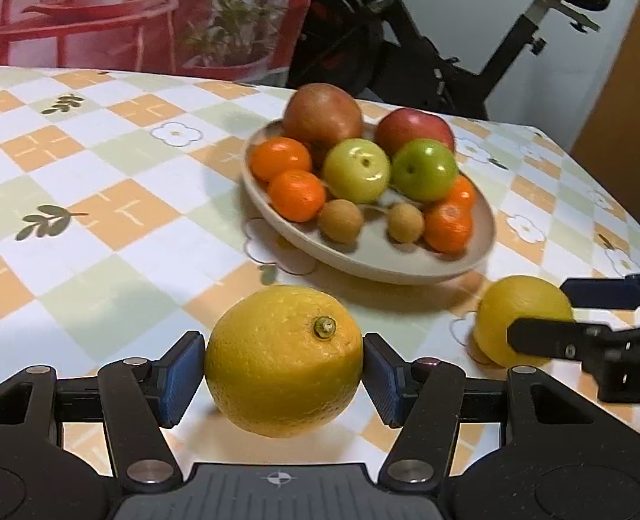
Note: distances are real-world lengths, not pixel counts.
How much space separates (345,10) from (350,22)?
4.2 cm

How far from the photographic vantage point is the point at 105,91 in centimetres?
37.4

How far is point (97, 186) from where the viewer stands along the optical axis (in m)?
0.271

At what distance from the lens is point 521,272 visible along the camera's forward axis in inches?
12.84

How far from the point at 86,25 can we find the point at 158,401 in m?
0.861

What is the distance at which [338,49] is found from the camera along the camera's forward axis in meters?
1.302

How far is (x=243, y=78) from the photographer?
1183mm

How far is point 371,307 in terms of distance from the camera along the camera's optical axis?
0.259 meters

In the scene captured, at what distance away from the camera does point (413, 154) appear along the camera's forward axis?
29.1 cm

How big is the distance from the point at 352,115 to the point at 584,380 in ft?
0.836

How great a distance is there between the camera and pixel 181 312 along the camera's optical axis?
0.722ft

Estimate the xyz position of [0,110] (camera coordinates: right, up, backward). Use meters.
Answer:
(-0.289, 0.133, -0.309)

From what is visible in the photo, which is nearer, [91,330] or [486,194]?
[91,330]

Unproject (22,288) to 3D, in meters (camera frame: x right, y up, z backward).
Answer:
(-0.157, -0.017, -0.197)

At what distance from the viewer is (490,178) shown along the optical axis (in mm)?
436

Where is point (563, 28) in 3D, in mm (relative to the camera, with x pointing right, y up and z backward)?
(808, 724, -1131)

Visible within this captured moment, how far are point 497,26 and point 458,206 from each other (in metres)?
1.286

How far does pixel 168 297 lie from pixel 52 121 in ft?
0.724

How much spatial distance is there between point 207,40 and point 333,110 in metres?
0.847

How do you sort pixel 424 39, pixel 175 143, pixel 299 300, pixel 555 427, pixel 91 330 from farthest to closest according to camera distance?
pixel 424 39
pixel 175 143
pixel 91 330
pixel 299 300
pixel 555 427

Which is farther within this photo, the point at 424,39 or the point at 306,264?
the point at 424,39

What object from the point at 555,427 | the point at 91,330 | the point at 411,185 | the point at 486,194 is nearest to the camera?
the point at 555,427

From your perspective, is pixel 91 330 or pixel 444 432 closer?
pixel 444 432
